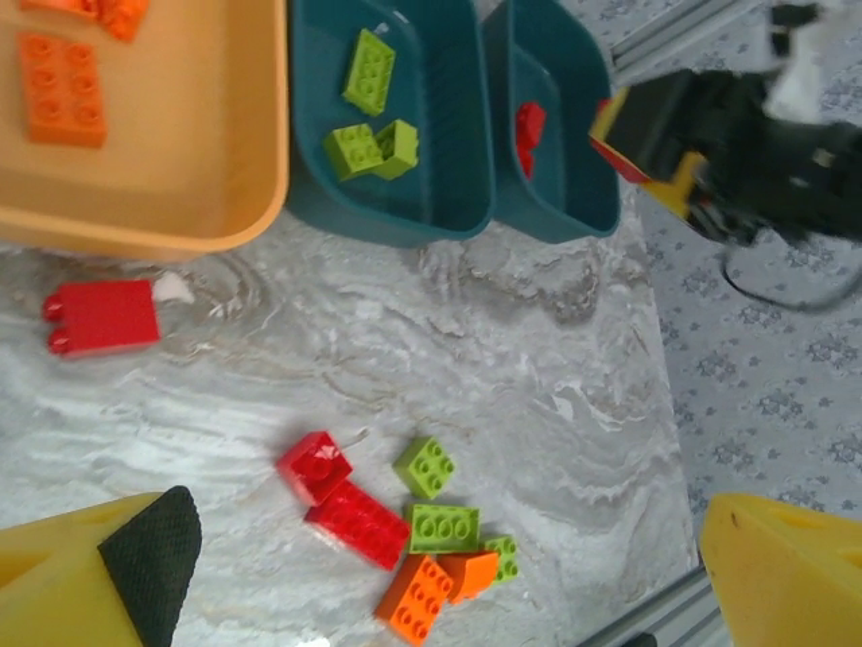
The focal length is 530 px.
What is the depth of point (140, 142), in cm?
29.8
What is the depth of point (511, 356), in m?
0.48
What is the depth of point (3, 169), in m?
0.25
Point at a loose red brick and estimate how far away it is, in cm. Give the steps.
Pixel: (101, 318)
Edges: (48, 323), (155, 308)
Size in pixels = √((155 - 48)² + (323 - 308)²) = 108 px
Real size ≈ 5.2 cm
Distance = focal length · real size / size in pixels = 530 · 5.2 / 108 = 25.5 cm
